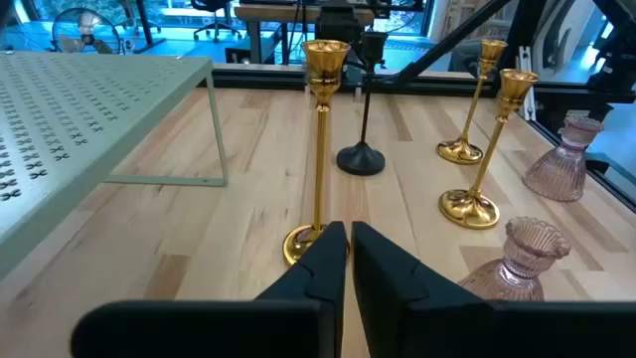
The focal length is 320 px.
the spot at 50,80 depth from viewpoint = 0.27 m.
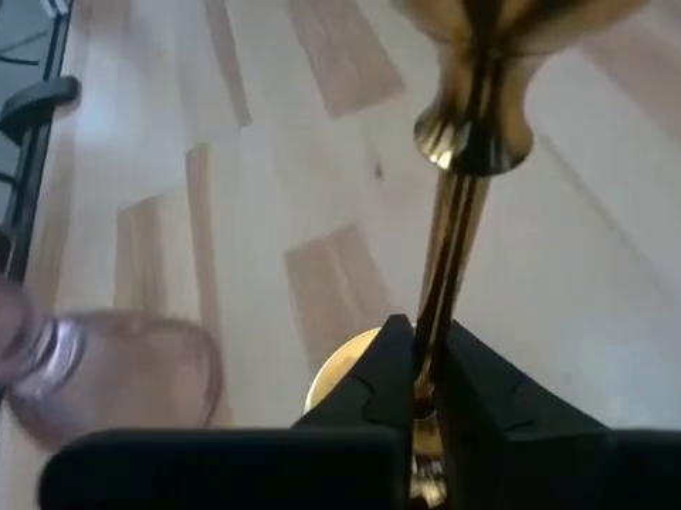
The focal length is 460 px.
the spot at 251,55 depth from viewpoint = 0.31 m.
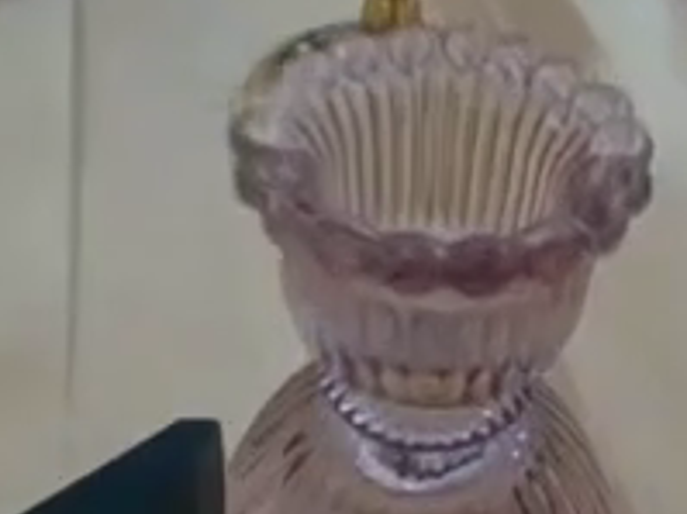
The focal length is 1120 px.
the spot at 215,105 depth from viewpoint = 0.28 m.
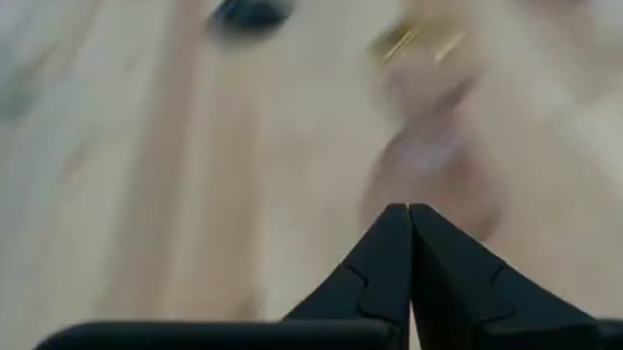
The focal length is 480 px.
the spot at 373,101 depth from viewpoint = 0.32 m.
